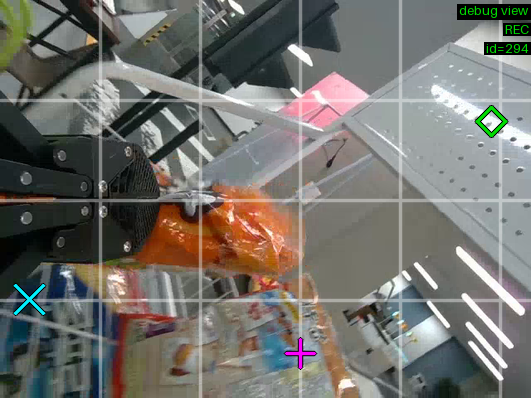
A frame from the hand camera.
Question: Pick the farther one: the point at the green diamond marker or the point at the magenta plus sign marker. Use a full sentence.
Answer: Of the point at the green diamond marker and the point at the magenta plus sign marker, the one farther from the camera is the point at the green diamond marker.

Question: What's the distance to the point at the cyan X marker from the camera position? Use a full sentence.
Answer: From the viewpoint of this photo, the point at the cyan X marker is 34.9 cm away.

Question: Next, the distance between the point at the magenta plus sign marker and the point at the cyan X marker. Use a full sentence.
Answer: From the point at the magenta plus sign marker to the point at the cyan X marker it is 29.4 cm.

